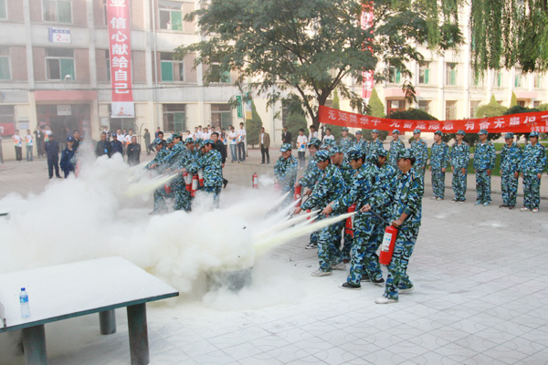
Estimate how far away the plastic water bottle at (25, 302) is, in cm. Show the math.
Opposite edges: (22, 287), (26, 318)
Real span ≈ 23.4 cm
Span in pixels = √((26 - 22)² + (318 - 287)²) = 31 px
Focal length ≈ 490 px
Distance = focal length × real span / span in pixels = 490 × 23.4 / 31 = 369.9 cm
